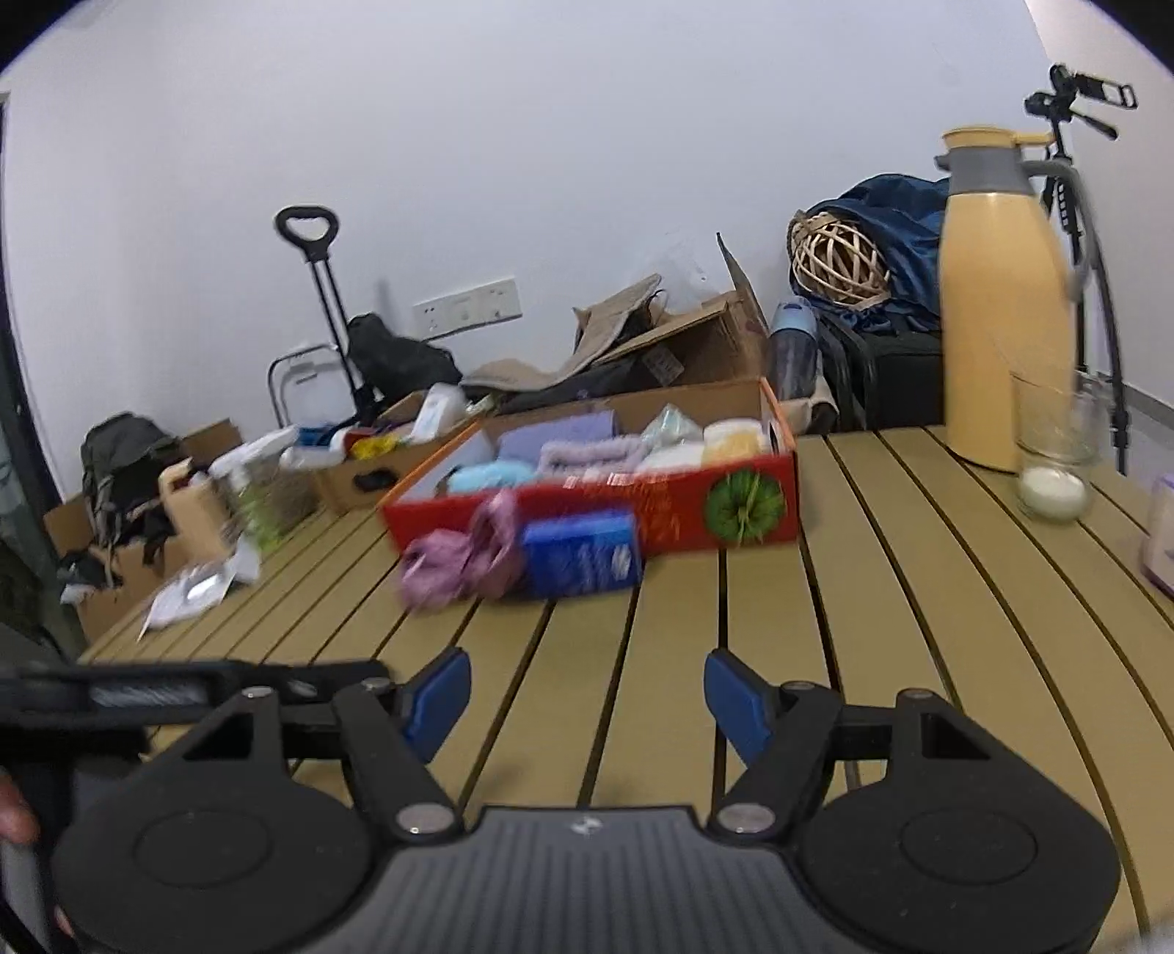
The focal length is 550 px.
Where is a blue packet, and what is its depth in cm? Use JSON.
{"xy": [580, 562], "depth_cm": 35.3}
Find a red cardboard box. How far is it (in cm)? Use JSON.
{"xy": [734, 507], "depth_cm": 35.5}
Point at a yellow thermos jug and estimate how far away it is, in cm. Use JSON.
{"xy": [999, 316], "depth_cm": 32.3}
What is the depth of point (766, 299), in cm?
97.7
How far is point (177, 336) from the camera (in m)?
1.247
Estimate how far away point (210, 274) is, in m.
1.147
